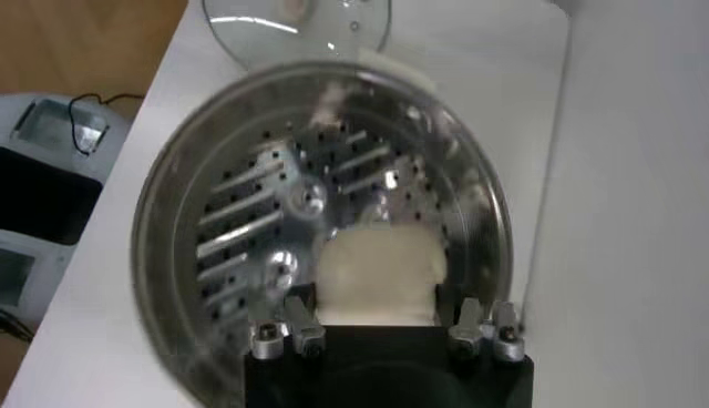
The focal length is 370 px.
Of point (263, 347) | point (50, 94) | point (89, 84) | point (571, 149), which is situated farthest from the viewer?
point (89, 84)

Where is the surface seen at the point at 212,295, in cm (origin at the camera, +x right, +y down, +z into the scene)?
(-13.0, 7.7, 32.5)

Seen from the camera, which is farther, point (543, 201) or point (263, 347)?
point (543, 201)

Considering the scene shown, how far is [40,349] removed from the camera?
0.43 meters

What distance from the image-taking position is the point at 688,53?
40.2 centimetres

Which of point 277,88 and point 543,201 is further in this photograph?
point 543,201

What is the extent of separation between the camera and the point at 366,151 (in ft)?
1.23

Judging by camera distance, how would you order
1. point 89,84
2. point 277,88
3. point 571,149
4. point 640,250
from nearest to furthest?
1. point 277,88
2. point 640,250
3. point 571,149
4. point 89,84

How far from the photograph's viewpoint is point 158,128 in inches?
19.61

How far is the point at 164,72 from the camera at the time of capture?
0.52m

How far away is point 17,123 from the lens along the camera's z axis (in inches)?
37.08

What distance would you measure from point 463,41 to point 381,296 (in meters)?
0.52

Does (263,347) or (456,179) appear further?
(456,179)

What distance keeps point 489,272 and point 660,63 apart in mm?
354

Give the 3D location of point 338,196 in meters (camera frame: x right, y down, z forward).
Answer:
(-0.020, -0.011, 0.362)

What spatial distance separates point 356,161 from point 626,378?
13.41 inches

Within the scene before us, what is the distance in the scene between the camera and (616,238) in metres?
0.42

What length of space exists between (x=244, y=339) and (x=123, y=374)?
0.23m

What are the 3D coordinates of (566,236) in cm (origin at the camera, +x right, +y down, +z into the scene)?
(28.6, 3.9, 50.3)

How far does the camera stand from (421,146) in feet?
1.22

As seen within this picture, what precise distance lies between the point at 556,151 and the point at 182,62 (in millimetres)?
583

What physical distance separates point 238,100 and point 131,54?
1266 millimetres

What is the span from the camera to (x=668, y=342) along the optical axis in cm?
33.2
